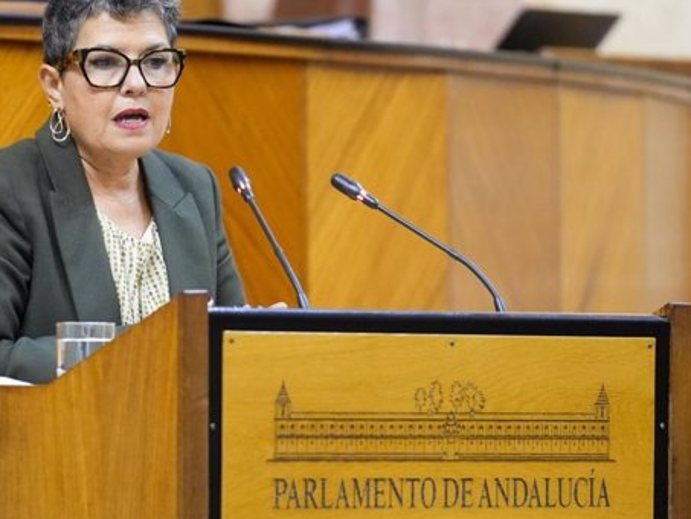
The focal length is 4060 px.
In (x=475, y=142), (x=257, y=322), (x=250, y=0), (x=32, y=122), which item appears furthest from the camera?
(x=250, y=0)

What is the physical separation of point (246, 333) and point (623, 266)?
553 cm

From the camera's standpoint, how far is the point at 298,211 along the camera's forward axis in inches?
336

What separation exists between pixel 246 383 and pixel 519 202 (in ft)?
16.0

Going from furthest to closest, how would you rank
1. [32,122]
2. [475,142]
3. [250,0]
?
1. [250,0]
2. [475,142]
3. [32,122]

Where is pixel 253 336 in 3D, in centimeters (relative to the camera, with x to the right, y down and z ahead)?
(-11, 9, 485)

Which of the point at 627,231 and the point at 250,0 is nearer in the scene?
the point at 627,231

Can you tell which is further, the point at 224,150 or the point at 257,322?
the point at 224,150

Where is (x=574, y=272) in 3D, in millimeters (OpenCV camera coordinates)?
(561, 32, 9969)

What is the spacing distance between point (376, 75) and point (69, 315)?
3.01 meters

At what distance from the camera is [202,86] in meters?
8.35

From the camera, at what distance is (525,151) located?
382 inches

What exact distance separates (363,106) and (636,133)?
1.75 meters

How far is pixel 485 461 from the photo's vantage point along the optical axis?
4984 mm

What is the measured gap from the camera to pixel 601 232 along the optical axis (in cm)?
1018

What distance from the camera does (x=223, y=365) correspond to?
4.82 metres

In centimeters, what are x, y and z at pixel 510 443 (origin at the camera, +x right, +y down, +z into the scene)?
(20, 23, 500)

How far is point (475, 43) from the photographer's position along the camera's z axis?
1501 centimetres

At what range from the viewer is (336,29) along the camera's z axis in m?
9.27

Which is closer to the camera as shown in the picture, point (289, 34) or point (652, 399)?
point (652, 399)

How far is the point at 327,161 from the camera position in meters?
8.65

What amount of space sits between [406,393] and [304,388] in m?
0.14

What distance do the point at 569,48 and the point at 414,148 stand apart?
2375 mm
